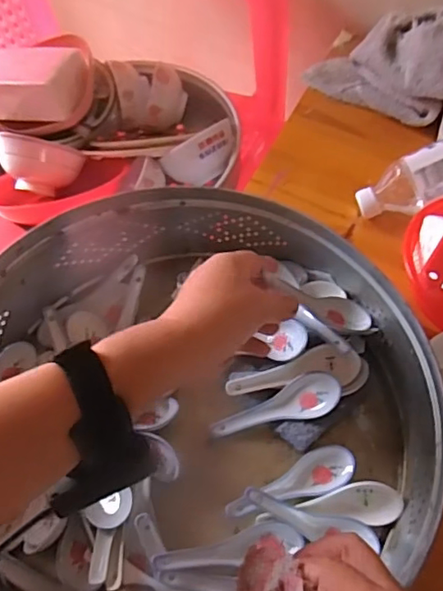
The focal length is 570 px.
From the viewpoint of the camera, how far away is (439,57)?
0.62 meters

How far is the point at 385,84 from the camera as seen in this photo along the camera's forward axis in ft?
2.26

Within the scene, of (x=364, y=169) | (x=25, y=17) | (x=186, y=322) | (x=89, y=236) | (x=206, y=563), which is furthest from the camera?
(x=25, y=17)

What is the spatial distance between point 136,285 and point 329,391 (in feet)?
0.72

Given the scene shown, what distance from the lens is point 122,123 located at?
2.861 feet

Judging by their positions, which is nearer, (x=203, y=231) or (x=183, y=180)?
(x=203, y=231)

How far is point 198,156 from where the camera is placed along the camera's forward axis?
0.76 meters

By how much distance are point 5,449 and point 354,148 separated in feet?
1.79

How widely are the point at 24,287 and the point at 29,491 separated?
257 mm

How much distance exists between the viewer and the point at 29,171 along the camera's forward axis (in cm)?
76.0

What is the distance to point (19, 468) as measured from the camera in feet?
1.00

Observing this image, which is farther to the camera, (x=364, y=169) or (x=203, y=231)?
(x=364, y=169)

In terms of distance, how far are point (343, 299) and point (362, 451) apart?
145mm

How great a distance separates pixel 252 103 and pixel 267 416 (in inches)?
21.56

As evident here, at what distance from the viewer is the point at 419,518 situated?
16.34 inches

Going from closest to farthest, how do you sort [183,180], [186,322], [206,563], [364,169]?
[186,322]
[206,563]
[364,169]
[183,180]

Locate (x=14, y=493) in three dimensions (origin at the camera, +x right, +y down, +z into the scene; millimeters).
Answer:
(-111, 107, 306)

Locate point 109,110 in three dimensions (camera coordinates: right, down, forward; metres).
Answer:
(-0.161, -0.267, 0.856)

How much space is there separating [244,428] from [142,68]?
60.2 cm

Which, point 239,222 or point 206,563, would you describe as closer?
point 206,563

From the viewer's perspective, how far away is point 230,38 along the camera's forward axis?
1073 mm

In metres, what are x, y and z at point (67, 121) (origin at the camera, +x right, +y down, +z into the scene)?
(-0.201, -0.227, 0.780)

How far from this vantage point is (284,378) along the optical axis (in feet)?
1.69
